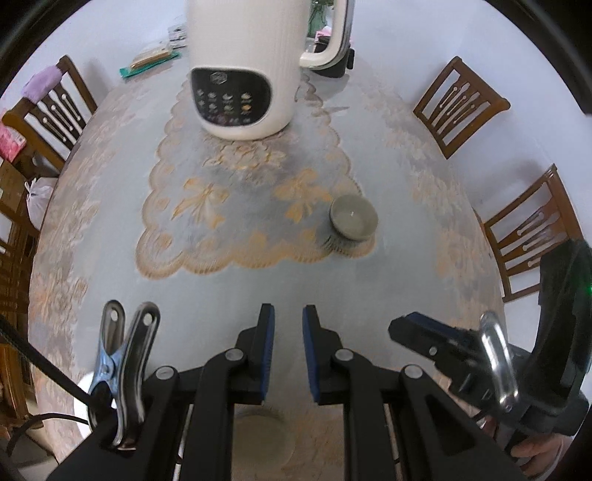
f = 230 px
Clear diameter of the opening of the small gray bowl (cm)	5.3 centimetres
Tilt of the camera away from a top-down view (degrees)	26 deg
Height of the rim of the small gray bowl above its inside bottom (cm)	2.3 centimetres
